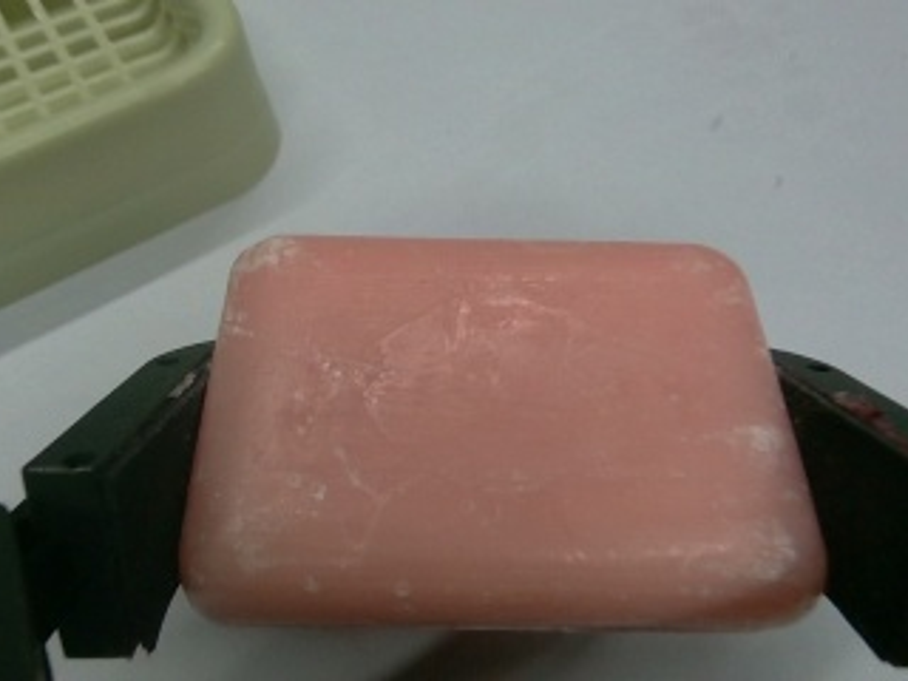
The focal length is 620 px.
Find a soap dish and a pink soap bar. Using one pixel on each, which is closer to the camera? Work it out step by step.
Soap dish: at (41, 126), depth ~ 11.3 cm
Pink soap bar: at (497, 458), depth ~ 7.0 cm
Comparison: 7.0 < 11.3
Closer: pink soap bar
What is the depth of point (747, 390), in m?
0.08
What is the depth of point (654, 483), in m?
0.07
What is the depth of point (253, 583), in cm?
6.4
